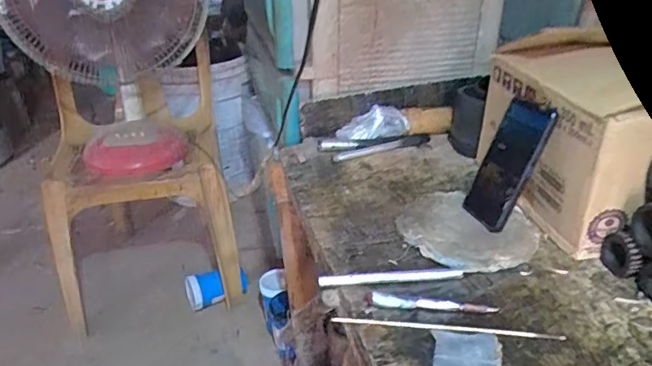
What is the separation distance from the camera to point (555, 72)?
2.085 ft

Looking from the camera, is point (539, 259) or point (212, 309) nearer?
point (539, 259)

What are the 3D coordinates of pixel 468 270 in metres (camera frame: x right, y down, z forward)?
(0.166, 0.101, 0.590)

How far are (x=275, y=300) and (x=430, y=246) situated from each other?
617mm

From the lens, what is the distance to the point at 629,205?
57.6 cm

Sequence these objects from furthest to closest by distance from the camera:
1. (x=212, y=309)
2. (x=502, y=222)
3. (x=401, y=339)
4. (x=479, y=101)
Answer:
(x=212, y=309)
(x=479, y=101)
(x=502, y=222)
(x=401, y=339)

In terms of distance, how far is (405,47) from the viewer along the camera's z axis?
927 millimetres

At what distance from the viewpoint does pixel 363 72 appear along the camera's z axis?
0.926 m

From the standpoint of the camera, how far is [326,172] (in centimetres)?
81.3

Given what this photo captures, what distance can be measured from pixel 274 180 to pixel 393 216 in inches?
10.67

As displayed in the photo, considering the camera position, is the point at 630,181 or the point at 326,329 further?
the point at 326,329

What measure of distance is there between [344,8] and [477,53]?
0.288m

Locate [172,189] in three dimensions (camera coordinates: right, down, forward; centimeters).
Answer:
(-33.3, 1.3, 109.8)

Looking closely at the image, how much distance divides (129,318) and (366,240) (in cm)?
87.1

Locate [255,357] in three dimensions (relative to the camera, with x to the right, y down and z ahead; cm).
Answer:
(-16.0, 39.9, 115.7)

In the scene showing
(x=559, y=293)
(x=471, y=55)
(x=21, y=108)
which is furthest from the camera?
(x=21, y=108)

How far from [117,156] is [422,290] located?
81.7 centimetres

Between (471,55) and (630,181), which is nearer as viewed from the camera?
(630,181)

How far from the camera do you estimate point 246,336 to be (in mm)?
1197

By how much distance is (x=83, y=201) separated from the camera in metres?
1.021

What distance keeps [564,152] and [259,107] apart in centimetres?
96.6

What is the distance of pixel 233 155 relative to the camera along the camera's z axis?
1.663 meters

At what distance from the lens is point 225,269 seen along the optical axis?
51.93 inches
